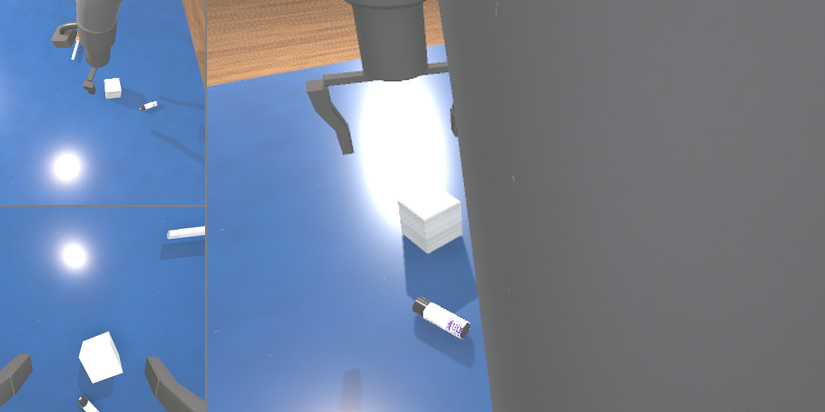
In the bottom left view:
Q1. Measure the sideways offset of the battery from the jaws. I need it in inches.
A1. 0.6 to the left

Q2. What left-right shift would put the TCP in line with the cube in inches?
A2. 0.4 to the right

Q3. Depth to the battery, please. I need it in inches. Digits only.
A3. 8.6

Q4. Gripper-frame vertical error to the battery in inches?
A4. 5.6 down

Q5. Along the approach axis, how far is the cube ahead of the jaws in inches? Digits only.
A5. 1.8

